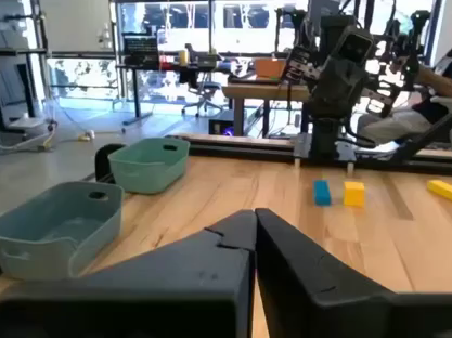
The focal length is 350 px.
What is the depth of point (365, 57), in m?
0.553
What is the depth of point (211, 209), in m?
0.549
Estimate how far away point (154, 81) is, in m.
4.817
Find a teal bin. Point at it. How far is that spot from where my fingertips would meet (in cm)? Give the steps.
Where the fingertips would meet: at (253, 225), depth ≈ 11.0 cm
Teal bin: at (39, 248), depth ≈ 34.2 cm
Forward = object depth - fingertip depth = 34.2 - 11.0 = 23.2 cm
Right of the fingertips ≈ -18.7 cm
Down from the fingertips ≈ 6.4 cm
Total distance = sqrt(forward^2 + right^2 + down^2) = sqrt(23.2^2 + (-18.7)^2 + 6.4^2) = 30.5 cm
